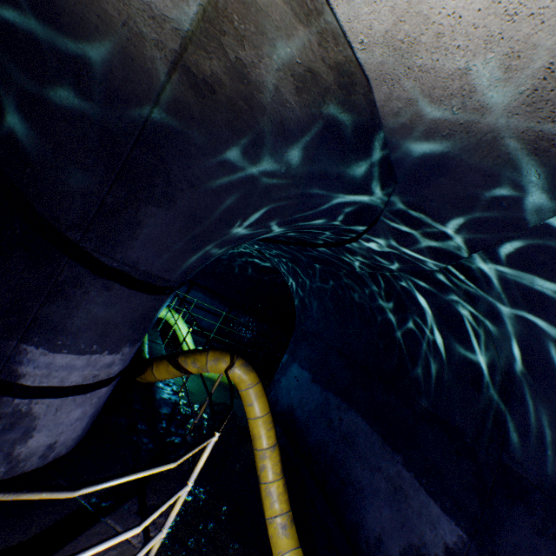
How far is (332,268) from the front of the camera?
617cm

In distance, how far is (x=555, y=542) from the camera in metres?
2.35

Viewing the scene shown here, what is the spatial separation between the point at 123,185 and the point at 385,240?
255 centimetres

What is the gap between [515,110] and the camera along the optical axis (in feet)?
3.73

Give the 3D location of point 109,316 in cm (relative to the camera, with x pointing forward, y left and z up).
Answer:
(266, 162, -37)

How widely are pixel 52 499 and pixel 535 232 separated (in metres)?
4.54

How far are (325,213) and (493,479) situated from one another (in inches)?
140

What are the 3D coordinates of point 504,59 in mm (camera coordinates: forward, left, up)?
(998, -812, 784)

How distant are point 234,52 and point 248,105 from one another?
281 mm

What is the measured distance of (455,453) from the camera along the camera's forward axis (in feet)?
12.1

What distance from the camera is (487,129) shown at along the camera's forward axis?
4.18 ft

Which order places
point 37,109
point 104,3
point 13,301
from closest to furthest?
point 104,3 < point 37,109 < point 13,301

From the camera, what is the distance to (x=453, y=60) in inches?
42.6

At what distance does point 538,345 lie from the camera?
8.31ft

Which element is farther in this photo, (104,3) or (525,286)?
(525,286)

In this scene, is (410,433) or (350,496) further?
(350,496)

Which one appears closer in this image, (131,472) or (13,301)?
(131,472)

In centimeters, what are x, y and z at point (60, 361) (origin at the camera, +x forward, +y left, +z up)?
(250, 196, -75)

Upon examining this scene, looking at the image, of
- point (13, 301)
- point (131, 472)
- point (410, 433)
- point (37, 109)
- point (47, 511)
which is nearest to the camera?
point (131, 472)

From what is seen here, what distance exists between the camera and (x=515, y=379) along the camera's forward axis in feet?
9.71

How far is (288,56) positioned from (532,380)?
3.50 m

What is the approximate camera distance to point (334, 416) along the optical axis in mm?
6262

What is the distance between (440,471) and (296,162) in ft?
14.4
